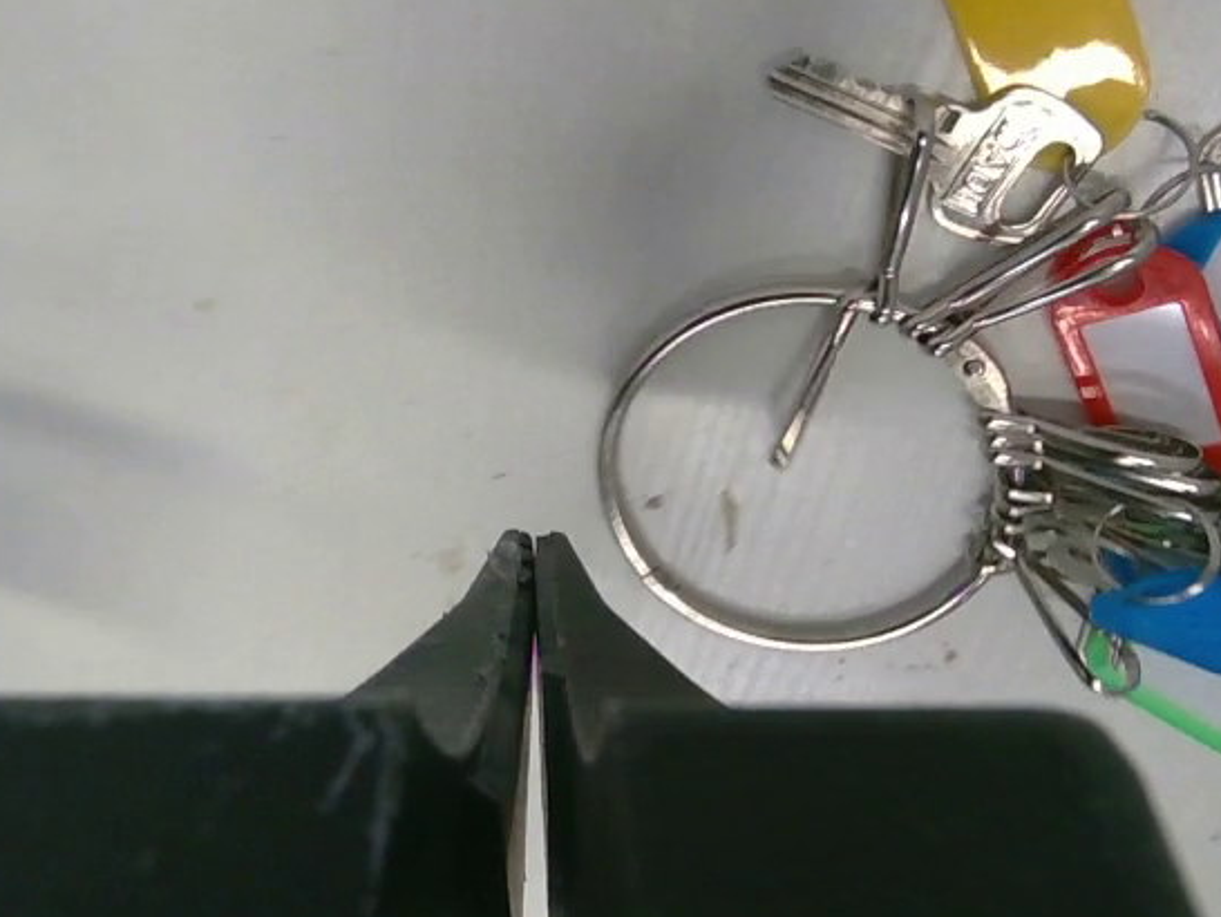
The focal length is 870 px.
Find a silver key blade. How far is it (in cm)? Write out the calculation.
Position in the image: (812, 83)
Opposite edges: (776, 67), (914, 130)
Size in the image = sqrt((914 - 776)^2 + (130 - 67)^2) = 152 px
True size ≈ 2.6 cm
Depth = focal length * true size / size in the image = 870 * 2.6 / 152 = 14.9 cm
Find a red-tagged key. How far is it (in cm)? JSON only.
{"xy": [1146, 345], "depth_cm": 14.9}
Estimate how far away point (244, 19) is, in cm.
16.6
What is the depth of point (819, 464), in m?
0.18
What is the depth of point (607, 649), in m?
0.09
